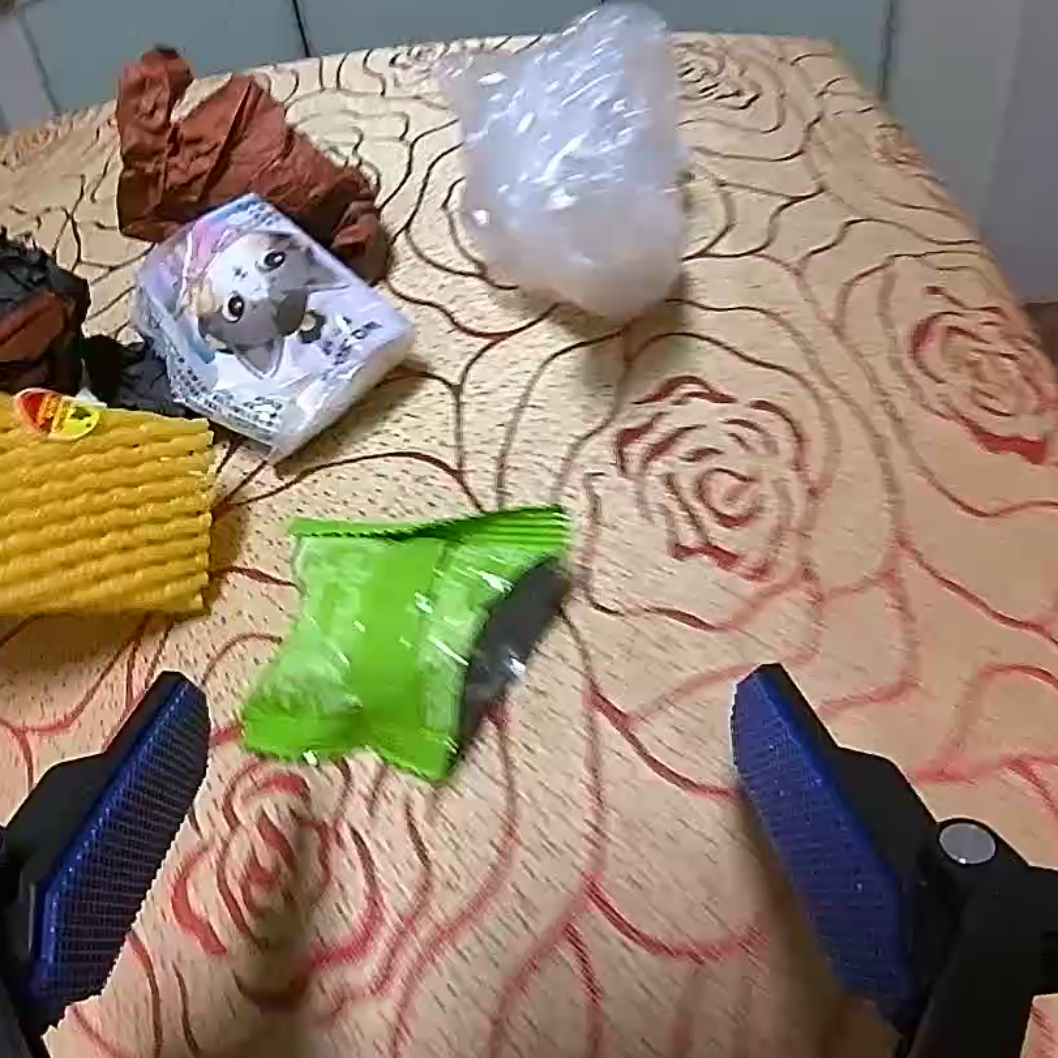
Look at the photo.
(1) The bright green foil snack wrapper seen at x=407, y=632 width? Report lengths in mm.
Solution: About 50 millimetres.
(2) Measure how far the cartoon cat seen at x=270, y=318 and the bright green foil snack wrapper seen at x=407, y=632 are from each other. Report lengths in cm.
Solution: About 10.3 centimetres.
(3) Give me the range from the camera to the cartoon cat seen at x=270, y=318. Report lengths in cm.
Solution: About 20.7 centimetres.
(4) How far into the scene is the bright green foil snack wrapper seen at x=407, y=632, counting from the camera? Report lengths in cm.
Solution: About 14.4 centimetres.
